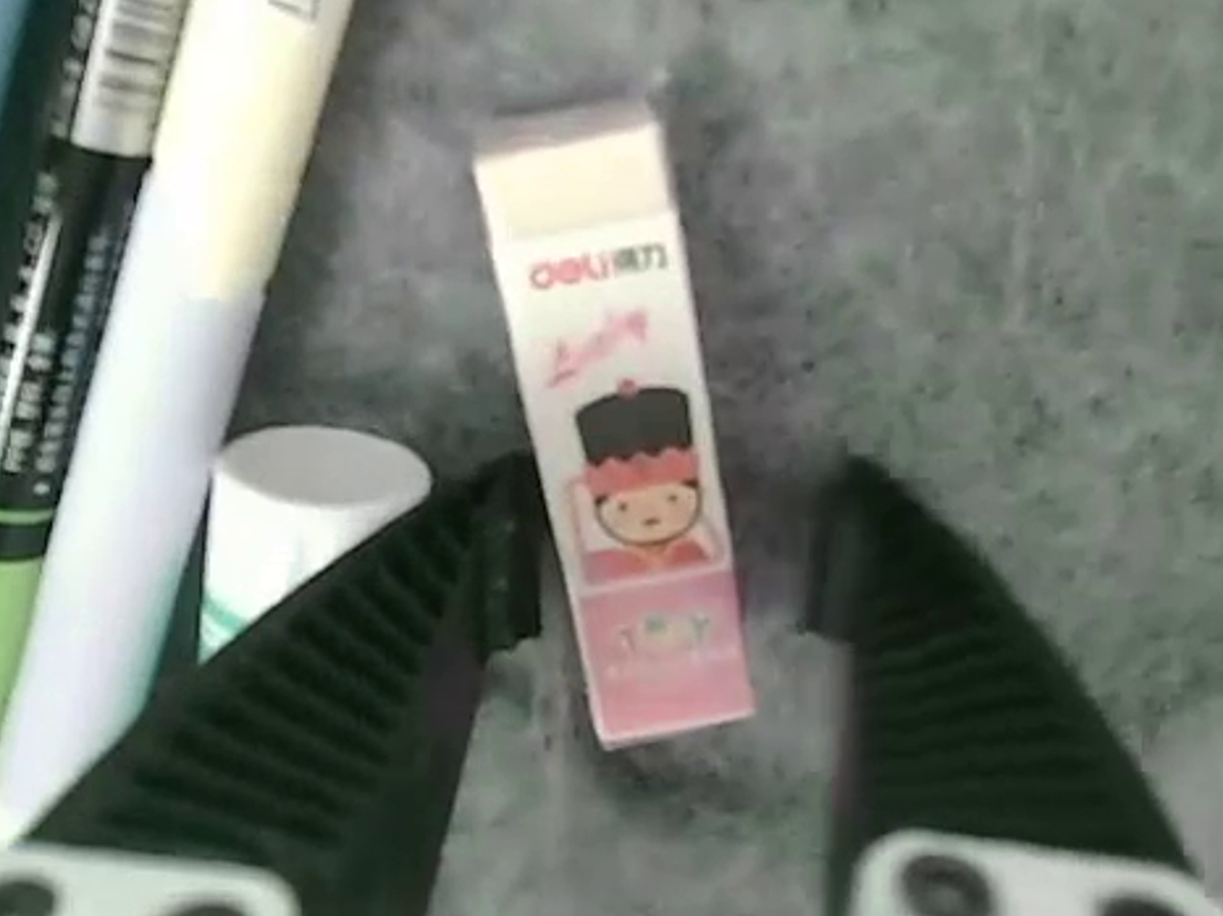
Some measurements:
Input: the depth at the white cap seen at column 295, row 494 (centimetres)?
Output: Depth: 10.7 centimetres.
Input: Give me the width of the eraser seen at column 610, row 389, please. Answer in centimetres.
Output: About 1.7 centimetres.
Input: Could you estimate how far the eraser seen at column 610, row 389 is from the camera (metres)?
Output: 0.106 metres.
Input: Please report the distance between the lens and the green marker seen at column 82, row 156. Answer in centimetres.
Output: It's 10.0 centimetres away.
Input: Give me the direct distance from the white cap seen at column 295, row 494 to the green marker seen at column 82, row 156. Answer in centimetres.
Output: Around 3.4 centimetres.
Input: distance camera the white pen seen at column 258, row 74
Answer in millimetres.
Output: Estimated at 97 millimetres.
